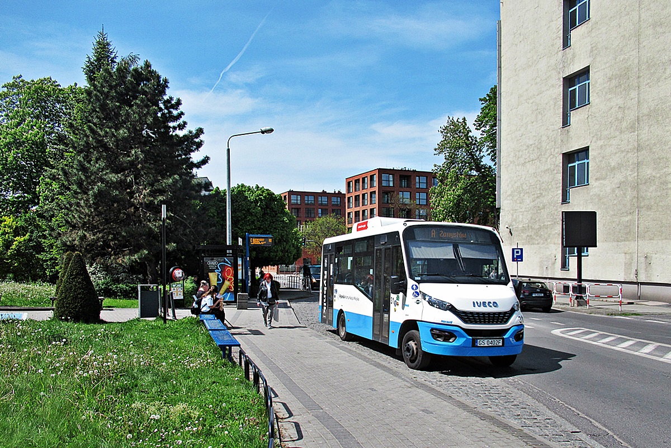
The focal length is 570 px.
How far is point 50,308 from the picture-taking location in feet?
68.0

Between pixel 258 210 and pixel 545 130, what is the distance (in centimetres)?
2104

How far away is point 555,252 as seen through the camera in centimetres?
3619

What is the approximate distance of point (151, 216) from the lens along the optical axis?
28328mm

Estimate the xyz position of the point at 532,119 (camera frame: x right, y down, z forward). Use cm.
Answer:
(1341, -715, 3919)

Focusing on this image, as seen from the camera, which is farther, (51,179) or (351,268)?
(51,179)

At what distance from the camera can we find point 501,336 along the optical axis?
32.5ft

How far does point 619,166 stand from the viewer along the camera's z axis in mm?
31562

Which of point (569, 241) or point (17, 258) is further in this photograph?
point (17, 258)

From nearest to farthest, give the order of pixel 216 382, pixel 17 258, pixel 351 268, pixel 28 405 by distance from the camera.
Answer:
pixel 28 405
pixel 216 382
pixel 351 268
pixel 17 258

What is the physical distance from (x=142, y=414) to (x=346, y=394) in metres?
3.21

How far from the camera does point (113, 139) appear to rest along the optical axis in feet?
95.2

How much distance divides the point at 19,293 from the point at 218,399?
2104cm

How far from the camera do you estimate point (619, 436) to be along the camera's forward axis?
253 inches

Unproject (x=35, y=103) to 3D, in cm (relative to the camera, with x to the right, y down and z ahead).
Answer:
(-2164, -865, 4144)

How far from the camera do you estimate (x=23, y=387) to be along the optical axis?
6371 mm

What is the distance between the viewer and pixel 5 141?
39625 millimetres

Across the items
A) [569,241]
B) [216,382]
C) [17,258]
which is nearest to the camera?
[216,382]

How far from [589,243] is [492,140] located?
21260mm

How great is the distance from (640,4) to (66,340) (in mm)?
32233

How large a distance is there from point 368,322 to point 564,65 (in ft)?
97.5

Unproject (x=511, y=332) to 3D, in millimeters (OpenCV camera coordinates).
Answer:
(3065, 1880, 9977)
